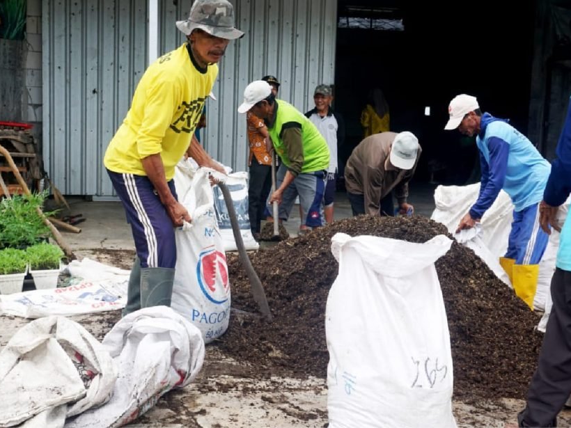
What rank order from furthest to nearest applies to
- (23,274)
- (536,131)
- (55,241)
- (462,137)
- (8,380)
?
(462,137) → (536,131) → (55,241) → (23,274) → (8,380)

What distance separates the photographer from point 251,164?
24.4 ft

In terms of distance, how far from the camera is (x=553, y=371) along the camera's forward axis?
2.73m

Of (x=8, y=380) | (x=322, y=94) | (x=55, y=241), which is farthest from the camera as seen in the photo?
(x=322, y=94)

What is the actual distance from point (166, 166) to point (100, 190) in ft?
19.1

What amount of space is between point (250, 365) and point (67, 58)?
250 inches

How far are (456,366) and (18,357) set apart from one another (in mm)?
2094

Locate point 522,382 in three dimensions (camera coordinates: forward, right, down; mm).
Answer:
(3605, 1162, 826)

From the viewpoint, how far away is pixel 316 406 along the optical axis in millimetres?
3249

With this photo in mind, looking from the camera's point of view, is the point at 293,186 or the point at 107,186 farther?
the point at 107,186

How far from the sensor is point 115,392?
2.89m

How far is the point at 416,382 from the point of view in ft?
8.66

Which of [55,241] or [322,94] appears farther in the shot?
[322,94]

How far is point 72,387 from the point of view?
2.70 meters

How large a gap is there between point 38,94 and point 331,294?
735 cm

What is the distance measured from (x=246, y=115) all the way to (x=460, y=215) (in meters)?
3.07

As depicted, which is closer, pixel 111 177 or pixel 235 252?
pixel 111 177

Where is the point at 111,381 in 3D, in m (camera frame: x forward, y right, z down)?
(2.80, -0.66, 0.63)

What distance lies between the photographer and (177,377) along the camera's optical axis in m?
3.13

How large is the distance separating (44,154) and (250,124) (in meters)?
3.07

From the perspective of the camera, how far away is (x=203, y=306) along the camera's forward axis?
3.86m

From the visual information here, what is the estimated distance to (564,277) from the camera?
108 inches

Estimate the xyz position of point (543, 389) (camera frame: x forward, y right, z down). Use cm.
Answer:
(275, 96, 66)
